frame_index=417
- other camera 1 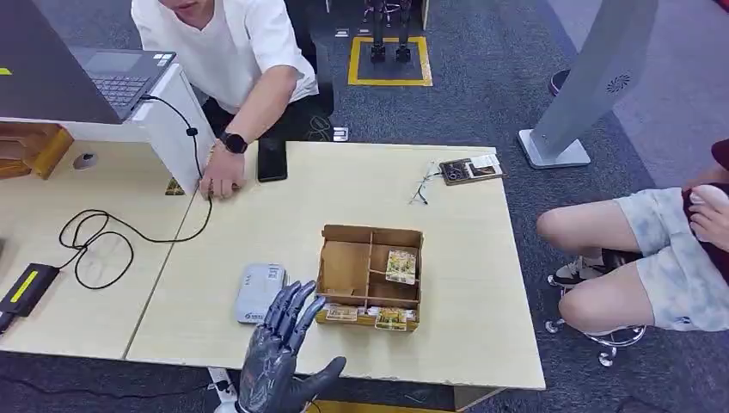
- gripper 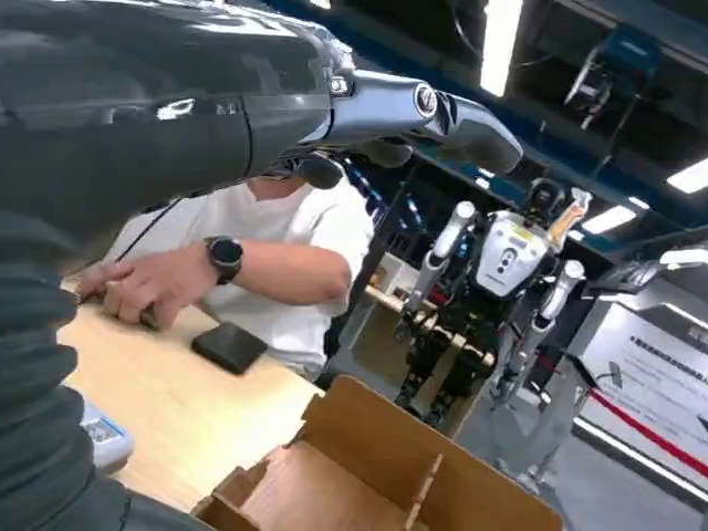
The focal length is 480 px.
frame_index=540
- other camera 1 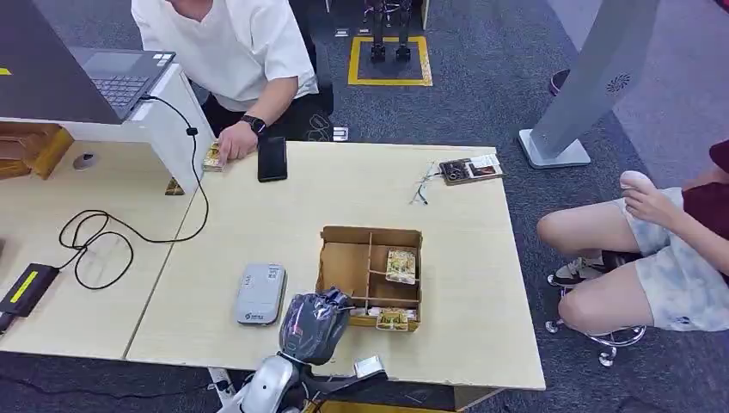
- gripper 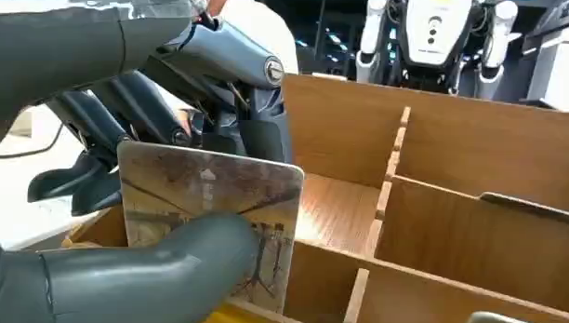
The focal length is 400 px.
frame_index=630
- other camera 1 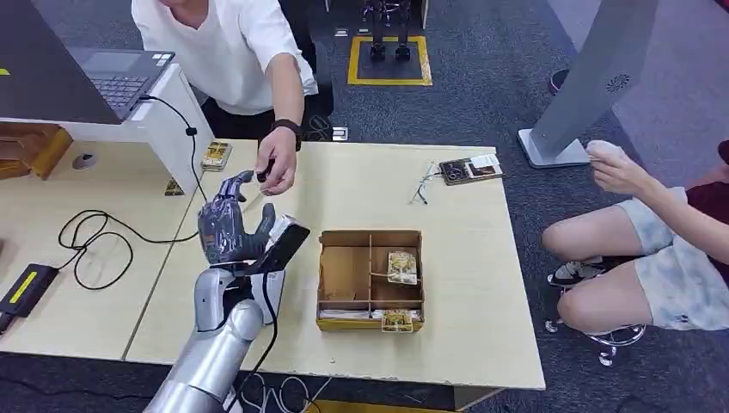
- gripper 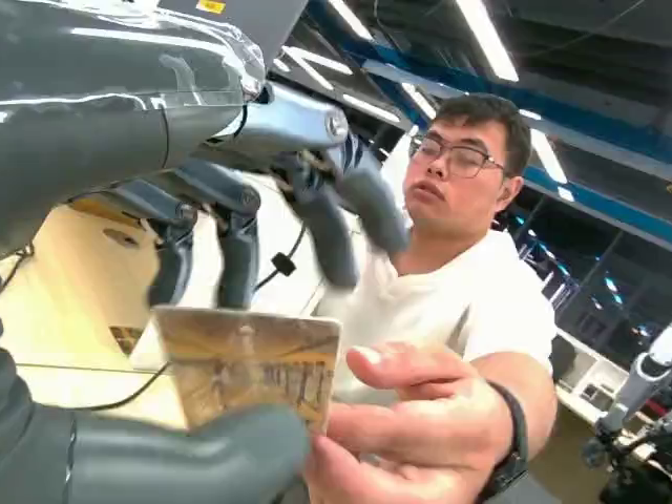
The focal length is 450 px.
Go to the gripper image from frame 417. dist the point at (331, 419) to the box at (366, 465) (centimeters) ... 4.3
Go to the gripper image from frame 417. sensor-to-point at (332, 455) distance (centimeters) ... 36.1
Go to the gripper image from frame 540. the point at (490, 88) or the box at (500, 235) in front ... box at (500, 235)
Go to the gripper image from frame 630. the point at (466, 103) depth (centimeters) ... 60.9
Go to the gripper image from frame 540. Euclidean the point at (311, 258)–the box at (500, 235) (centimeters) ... 7.3
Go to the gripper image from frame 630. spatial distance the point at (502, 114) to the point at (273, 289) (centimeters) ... 37.2
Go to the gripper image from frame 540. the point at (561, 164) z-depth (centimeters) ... 21.7
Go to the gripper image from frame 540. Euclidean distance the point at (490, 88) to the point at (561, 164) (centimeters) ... 191.7
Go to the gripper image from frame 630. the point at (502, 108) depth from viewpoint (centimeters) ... 60.1
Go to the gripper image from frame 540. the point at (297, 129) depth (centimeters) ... 26.0
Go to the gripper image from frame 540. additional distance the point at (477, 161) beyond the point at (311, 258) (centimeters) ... 8.7
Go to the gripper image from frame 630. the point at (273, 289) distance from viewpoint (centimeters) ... 53.1
